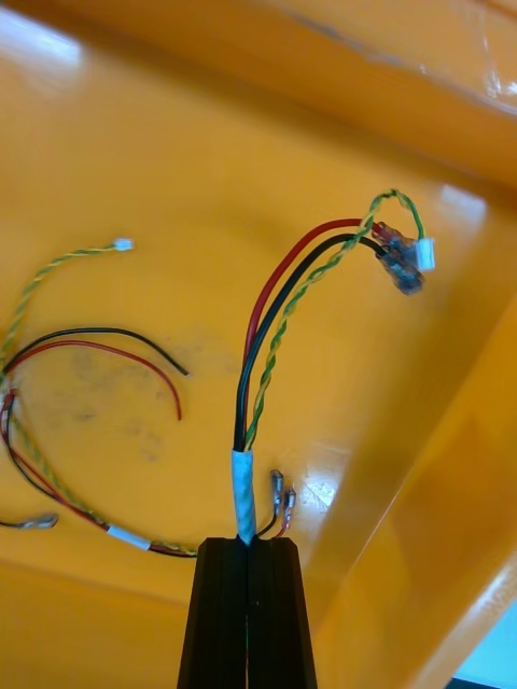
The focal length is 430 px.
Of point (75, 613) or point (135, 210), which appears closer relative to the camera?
point (135, 210)

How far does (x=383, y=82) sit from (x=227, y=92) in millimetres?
66

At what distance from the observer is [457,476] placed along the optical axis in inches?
7.24

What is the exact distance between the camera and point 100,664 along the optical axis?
213 mm

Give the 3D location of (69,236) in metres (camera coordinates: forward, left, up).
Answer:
(0.169, 0.072, 0.043)

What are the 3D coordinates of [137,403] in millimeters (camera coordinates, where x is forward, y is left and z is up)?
(198, 52, -27)

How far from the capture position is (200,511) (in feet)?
0.732

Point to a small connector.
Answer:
(403,265)

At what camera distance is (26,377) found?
0.193 m

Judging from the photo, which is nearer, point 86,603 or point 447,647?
point 447,647

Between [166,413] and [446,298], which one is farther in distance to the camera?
[166,413]

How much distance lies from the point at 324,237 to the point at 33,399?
0.150 meters

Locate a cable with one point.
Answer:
(271, 355)

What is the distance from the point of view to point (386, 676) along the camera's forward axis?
0.622 ft

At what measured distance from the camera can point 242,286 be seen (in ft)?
0.582

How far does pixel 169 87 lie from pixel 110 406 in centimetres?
13.5

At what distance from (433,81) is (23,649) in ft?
0.930

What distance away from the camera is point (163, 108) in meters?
0.152

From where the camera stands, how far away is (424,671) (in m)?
0.172
